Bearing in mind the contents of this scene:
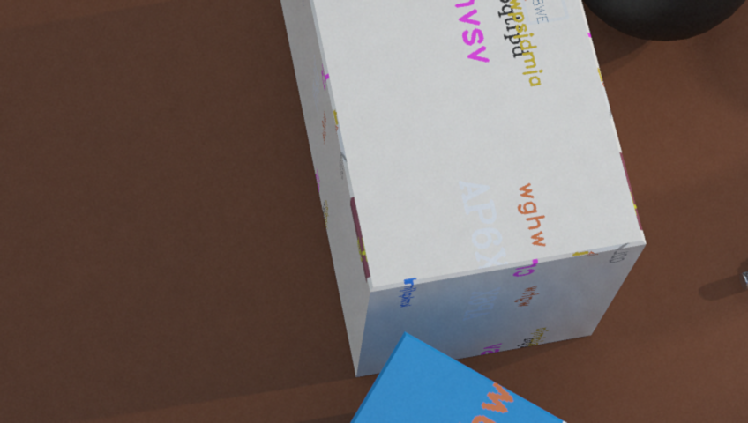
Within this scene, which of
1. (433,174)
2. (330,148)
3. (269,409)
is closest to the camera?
(433,174)

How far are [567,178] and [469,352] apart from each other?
0.075 m

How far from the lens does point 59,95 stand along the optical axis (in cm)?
48.0

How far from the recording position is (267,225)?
47.0cm

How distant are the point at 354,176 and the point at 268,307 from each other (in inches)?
3.10

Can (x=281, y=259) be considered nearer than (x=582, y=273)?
No

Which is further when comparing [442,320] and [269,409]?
[269,409]

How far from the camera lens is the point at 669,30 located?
0.466 metres

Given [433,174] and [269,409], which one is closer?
[433,174]

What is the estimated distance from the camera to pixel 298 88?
19.02 inches

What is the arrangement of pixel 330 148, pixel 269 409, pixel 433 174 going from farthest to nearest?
1. pixel 269 409
2. pixel 330 148
3. pixel 433 174

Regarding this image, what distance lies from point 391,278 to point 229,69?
12.2 cm

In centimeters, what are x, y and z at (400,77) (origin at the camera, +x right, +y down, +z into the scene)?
(0.6, -3.2, 40.4)

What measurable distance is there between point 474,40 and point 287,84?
0.091m

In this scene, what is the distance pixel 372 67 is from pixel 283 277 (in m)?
0.083

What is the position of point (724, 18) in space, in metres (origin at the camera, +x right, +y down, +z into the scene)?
(0.096, -0.053, 0.471)

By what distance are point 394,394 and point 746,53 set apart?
177 millimetres

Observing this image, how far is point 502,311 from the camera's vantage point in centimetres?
42.3

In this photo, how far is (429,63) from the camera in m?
0.406

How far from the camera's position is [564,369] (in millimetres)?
460

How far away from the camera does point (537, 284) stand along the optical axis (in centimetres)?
40.7

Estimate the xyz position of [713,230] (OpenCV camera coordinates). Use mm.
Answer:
(94, 5, 476)

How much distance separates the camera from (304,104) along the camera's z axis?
472 millimetres
